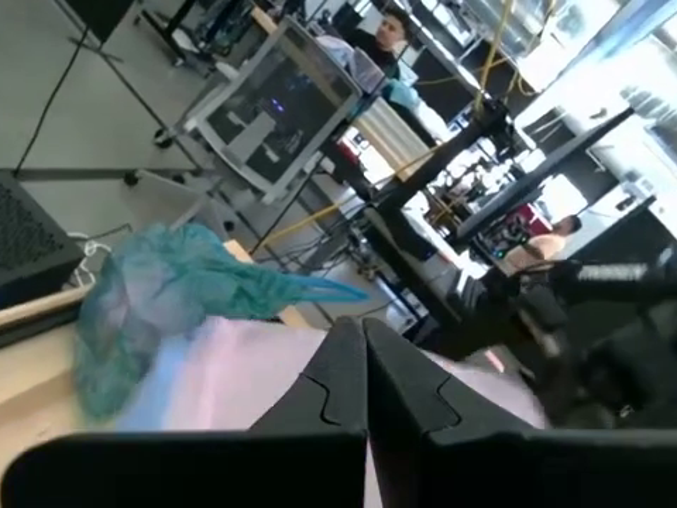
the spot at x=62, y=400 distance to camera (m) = 0.479
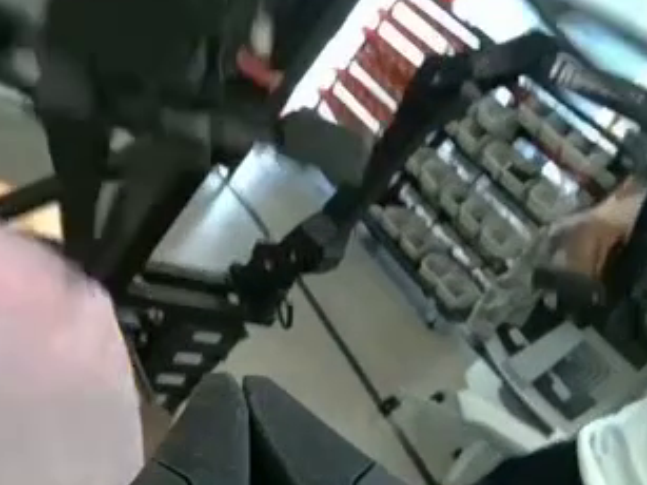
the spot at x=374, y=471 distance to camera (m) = 0.072
